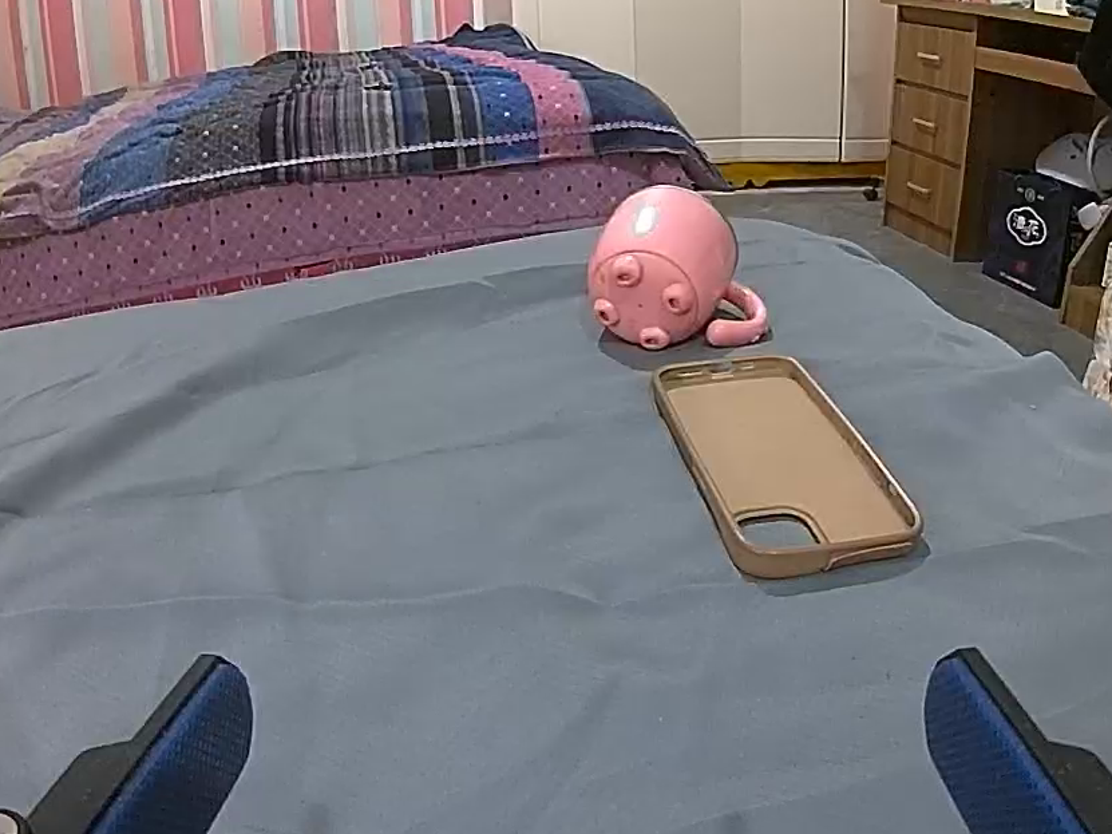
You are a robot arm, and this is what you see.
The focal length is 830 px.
the pink pig-shaped mug at pixel <668, 253> measured width:
8.2 cm
which farther the pink pig-shaped mug at pixel <668, 253> vs the brown case at pixel <766, 446>:
the pink pig-shaped mug
